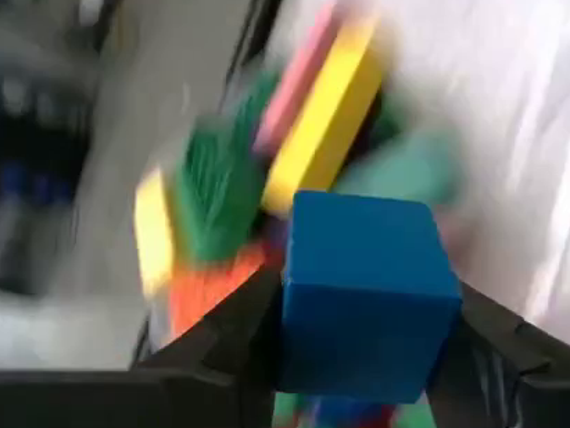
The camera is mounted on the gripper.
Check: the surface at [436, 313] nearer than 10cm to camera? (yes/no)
yes
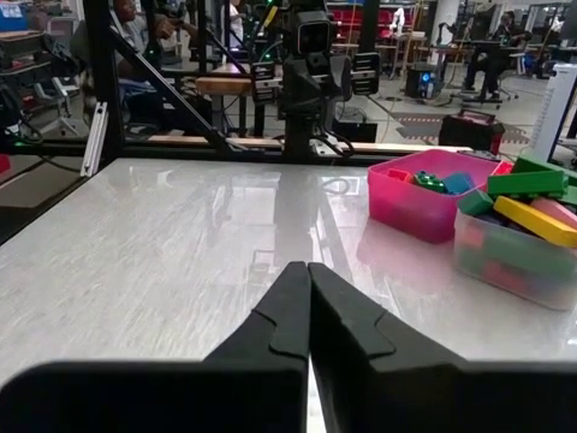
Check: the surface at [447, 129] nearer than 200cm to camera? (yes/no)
no
